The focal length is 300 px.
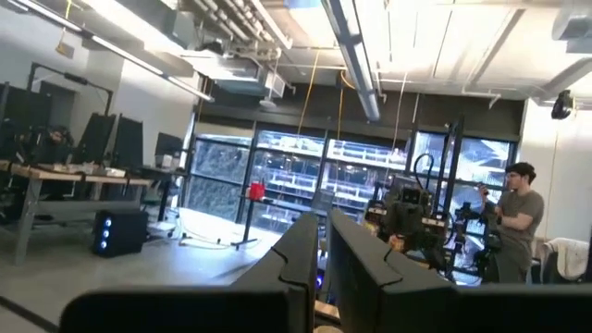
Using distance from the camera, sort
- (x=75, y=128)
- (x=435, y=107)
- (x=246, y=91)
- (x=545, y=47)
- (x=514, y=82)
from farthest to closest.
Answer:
1. (x=246, y=91)
2. (x=435, y=107)
3. (x=514, y=82)
4. (x=75, y=128)
5. (x=545, y=47)

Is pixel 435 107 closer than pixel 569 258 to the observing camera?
No

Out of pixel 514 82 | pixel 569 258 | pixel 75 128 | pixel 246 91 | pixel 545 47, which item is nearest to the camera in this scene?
pixel 569 258

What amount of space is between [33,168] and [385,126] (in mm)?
4533

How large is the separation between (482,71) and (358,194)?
243.7cm

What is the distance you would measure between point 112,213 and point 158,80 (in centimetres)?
250.8

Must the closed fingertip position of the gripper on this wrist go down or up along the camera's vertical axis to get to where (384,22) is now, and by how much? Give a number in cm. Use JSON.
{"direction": "up", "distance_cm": 166.2}

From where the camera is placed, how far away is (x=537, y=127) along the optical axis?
413.1 centimetres

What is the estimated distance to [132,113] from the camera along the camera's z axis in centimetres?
455.1

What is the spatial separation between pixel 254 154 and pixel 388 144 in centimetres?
235.9

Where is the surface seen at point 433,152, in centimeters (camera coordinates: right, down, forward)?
(211.4, -26.9, 465.4)

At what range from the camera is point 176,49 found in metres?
4.000

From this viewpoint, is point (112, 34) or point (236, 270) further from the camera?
point (112, 34)

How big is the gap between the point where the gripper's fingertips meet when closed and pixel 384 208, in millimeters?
642

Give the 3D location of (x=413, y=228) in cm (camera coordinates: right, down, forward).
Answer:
(25.1, 12.7, 64.5)

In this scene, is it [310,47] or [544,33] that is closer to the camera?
[544,33]

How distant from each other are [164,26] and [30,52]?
150.7 centimetres

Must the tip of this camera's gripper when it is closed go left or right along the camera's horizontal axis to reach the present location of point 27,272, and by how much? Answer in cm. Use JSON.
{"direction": "left", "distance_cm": 237.1}

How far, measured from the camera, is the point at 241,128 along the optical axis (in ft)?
18.601

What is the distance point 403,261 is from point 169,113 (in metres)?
5.633

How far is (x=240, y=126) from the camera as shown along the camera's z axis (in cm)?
567.5

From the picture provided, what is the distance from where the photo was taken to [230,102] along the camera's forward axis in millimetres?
5775

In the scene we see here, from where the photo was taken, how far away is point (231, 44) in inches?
163.42

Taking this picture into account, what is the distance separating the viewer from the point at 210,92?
5.884 m

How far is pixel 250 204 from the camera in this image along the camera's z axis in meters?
5.036

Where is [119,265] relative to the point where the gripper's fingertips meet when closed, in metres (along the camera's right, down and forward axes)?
(-1.890, 0.991, 3.023)

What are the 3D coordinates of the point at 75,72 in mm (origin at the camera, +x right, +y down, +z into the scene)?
(-2849, -1240, 3791)
